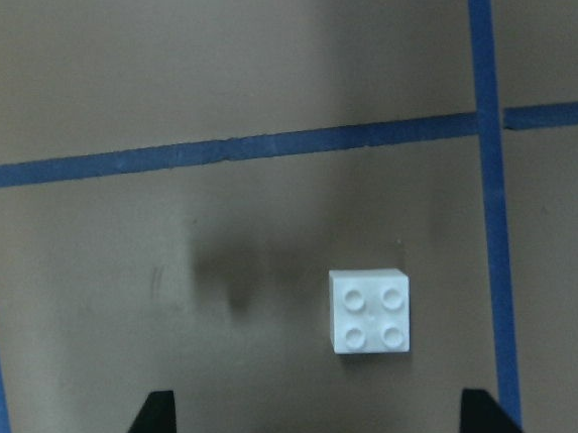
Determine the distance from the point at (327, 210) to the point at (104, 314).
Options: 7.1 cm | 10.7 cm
10.7 cm
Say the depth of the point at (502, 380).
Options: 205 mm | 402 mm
205 mm
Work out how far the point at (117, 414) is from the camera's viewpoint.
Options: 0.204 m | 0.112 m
0.204 m
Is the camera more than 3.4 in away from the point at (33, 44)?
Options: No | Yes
Yes
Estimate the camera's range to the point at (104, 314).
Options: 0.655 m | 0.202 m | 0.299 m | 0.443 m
0.202 m
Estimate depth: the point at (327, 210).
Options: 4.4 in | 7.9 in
7.9 in
